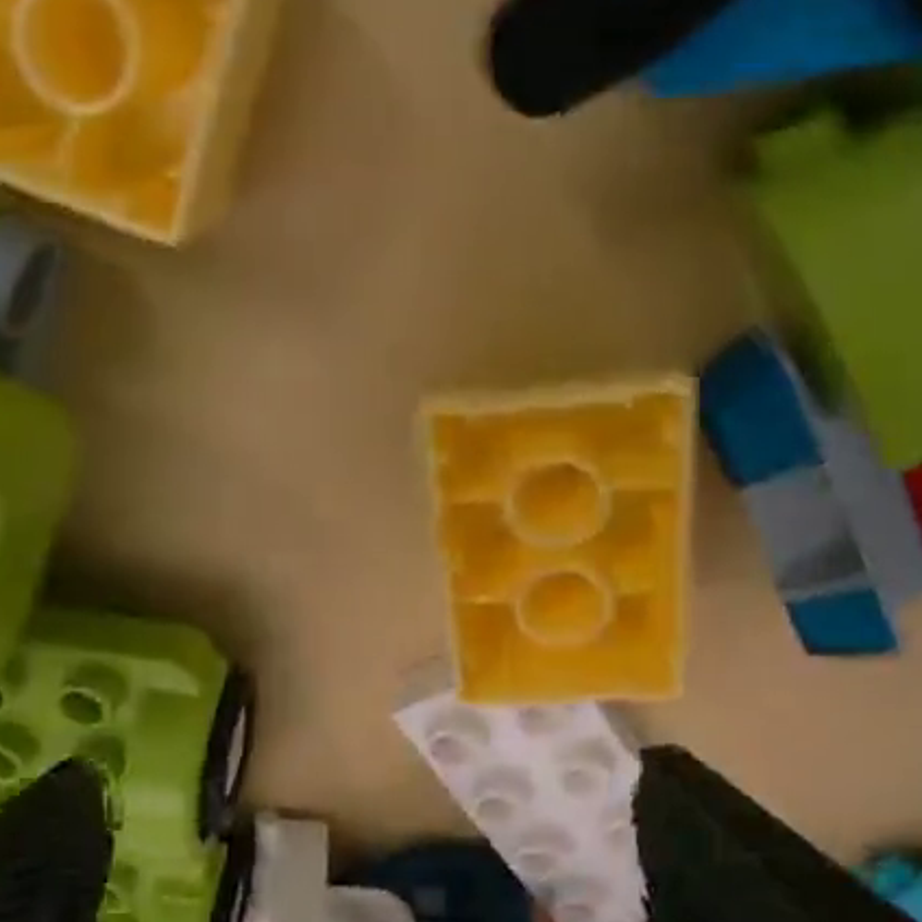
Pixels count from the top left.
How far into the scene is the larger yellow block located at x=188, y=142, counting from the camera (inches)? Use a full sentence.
The camera is separated from the larger yellow block located at x=188, y=142 by 3.9 inches.
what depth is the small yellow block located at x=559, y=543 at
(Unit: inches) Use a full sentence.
From the viewpoint of this photo, the small yellow block located at x=559, y=543 is 4.6 inches away.
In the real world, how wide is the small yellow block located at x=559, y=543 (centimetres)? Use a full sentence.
The estimated width of the small yellow block located at x=559, y=543 is 3.3 centimetres.
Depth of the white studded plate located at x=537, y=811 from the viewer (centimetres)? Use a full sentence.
From where the picture was taken, the white studded plate located at x=537, y=811 is about 15.7 centimetres away.
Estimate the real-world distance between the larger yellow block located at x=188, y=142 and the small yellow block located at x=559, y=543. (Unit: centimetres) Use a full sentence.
Taking depth into account, the larger yellow block located at x=188, y=142 and the small yellow block located at x=559, y=543 are 6.9 centimetres apart.
